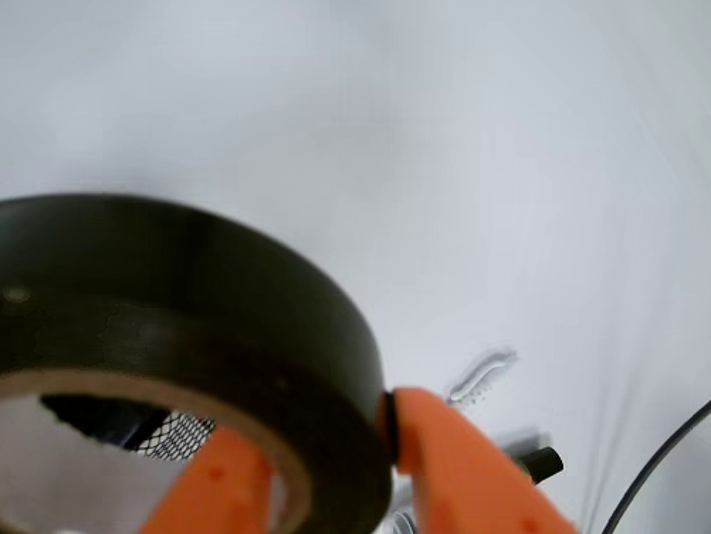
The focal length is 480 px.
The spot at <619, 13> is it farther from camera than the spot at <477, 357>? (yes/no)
yes

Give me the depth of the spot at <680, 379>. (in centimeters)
roughly 41.7 centimeters

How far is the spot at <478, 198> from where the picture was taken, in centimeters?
roughly 27.3 centimeters

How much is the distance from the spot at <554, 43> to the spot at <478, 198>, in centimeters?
roughly 11.6 centimeters

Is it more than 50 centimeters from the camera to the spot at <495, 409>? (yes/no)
no

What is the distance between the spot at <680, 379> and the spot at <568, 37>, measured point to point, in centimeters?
roughly 29.9 centimeters

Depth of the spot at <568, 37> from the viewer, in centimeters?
roughly 31.2 centimeters

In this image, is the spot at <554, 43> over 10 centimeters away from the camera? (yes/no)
yes

